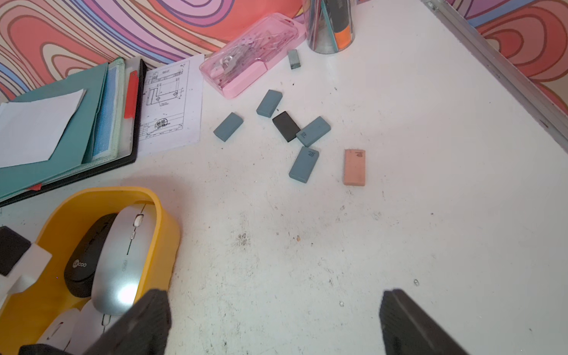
[request] the depth at the spot at (497,40)?
[reply] About 429 mm
[request] Is the spot at (514,169) more distant from the camera than 240 mm?
[reply] Yes
[request] In terms of distance to the camera, which is greater: the spot at (410,350) or the spot at (152,56)?
[reply] The spot at (152,56)
[request] depth of the spot at (207,71)
[reply] About 471 mm
[request] I need the actual distance from the spot at (514,169) to the spot at (152,56), not the on-screen one.
[reply] About 629 mm
[request] What's the camera's distance to the spot at (266,144)?
[reply] About 392 mm
[request] Say the depth of the spot at (374,44).
[reply] About 444 mm
